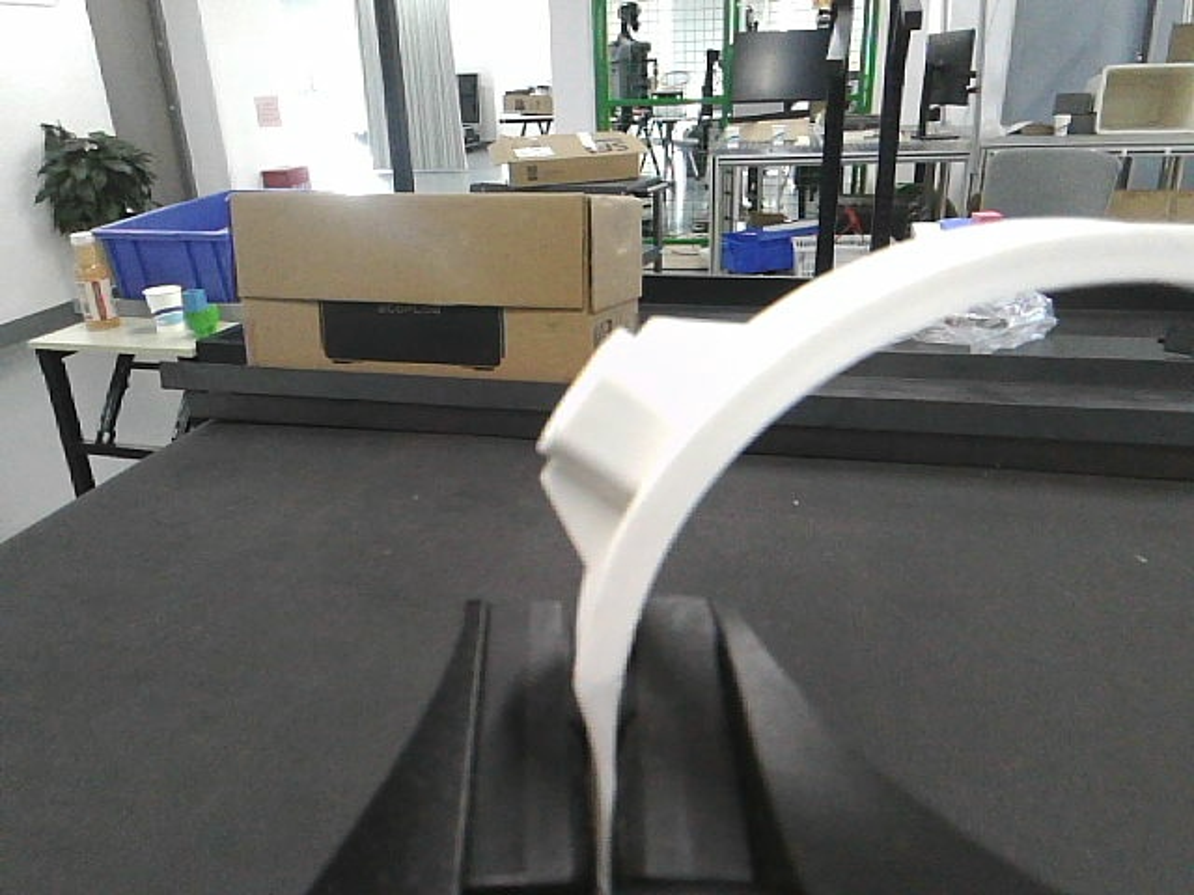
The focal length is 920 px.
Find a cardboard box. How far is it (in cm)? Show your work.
Location: (439, 280)
Edge pixels: (237, 279), (640, 290)
Apparent size = √((640 − 237)² + (290 − 279)²) = 403 px
Physical size ≈ 49.4 cm
Depth = focal length × physical size / apparent size = 920 × 49.4 / 403 = 112.8 cm
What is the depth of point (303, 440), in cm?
113.0
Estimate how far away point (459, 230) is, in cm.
104.8
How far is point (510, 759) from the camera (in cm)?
8.1
